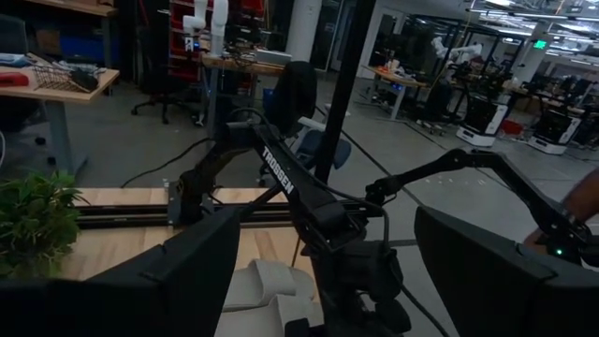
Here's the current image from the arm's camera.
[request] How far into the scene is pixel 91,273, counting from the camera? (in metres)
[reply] The depth is 0.64 metres.
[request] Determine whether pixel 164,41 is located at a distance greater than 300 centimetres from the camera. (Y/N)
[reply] Y.
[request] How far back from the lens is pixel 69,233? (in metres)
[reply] 0.62 metres or so.
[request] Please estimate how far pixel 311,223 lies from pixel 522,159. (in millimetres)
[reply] It comes to 5490 millimetres.
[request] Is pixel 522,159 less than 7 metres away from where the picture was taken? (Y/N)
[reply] Y.
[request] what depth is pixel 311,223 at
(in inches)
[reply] It's roughly 17 inches from the lens.
